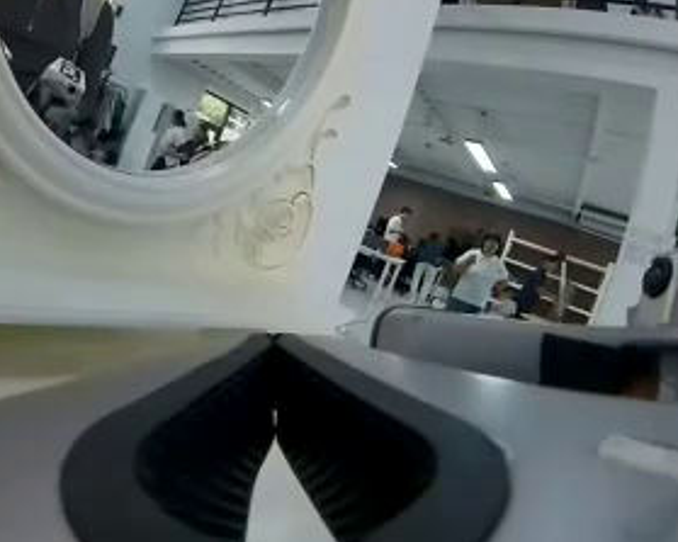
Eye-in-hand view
In this photo, of the point at (151, 343) and the point at (462, 15), the more distant one is the point at (462, 15).
The camera is separated from the point at (331, 241) by 73.2 cm.
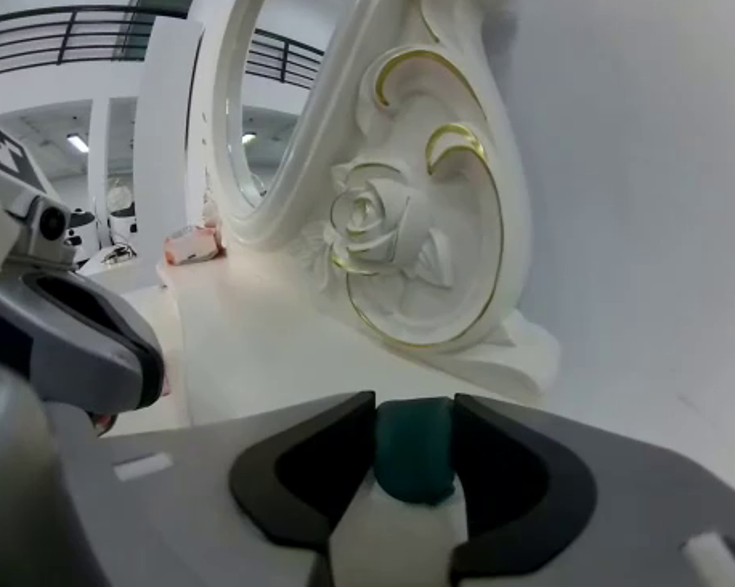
In this photo, of the point at (414, 384) and the point at (487, 369), the more distant one is the point at (414, 384).
The camera is separated from the point at (393, 209) by 12.3 cm.
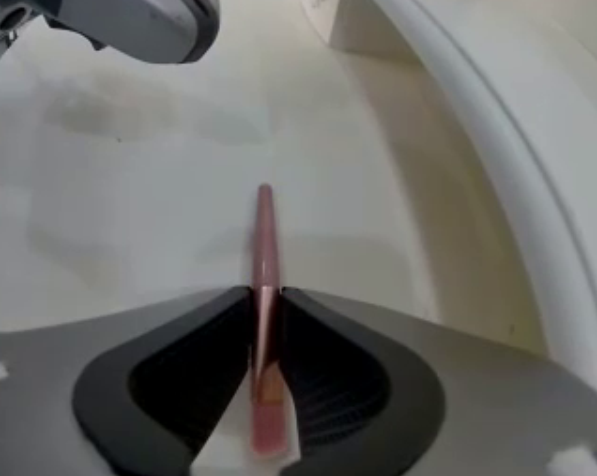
In this photo, of the point at (368, 186) and the thin pink makeup pencil near (263, 231), the more distant one is the point at (368, 186).
The camera is separated from the point at (438, 66) by 6.8 cm.
